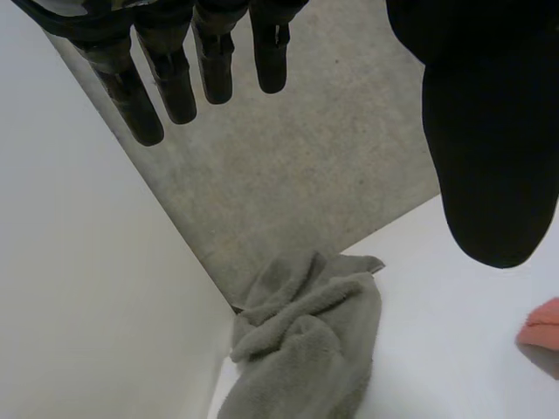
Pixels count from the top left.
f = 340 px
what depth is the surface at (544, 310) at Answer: 26.5 cm
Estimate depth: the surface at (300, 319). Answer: 41.1 cm
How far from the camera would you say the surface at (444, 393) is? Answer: 26.0 cm
